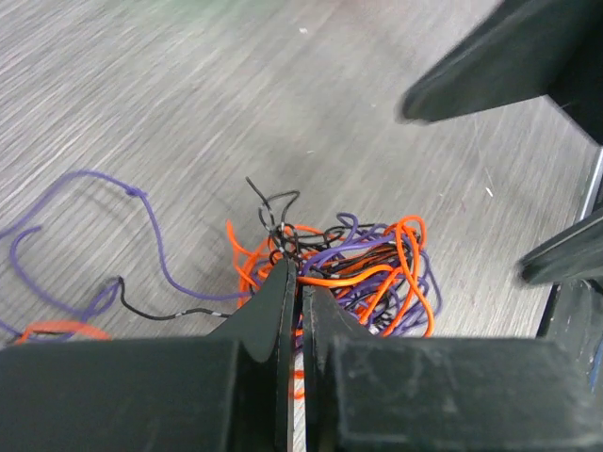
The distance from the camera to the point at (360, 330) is 9 cm.
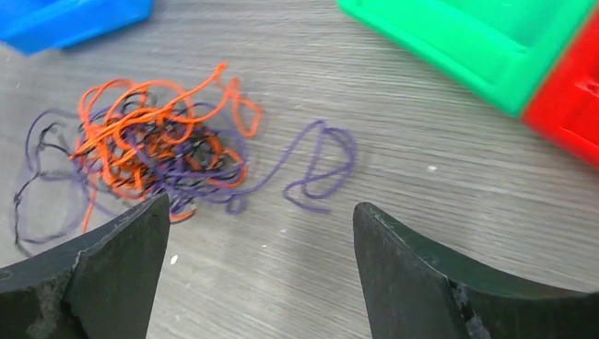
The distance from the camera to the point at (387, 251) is 11 cm.
